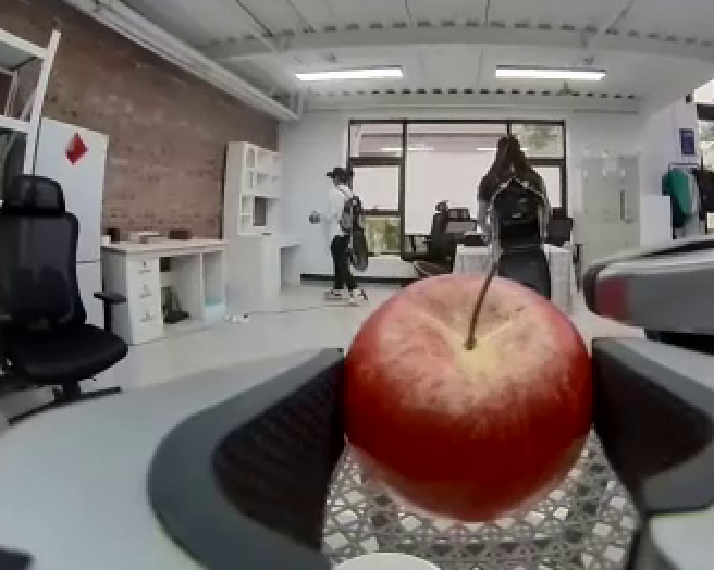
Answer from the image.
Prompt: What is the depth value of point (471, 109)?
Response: Depth: 3.61 m.

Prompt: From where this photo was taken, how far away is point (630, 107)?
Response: I'd say 2.82 m.

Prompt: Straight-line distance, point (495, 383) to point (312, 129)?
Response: Around 4.51 m, point to point.

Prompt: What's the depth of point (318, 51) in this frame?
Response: Approximately 2.45 m.

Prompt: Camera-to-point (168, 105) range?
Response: Roughly 2.57 m.

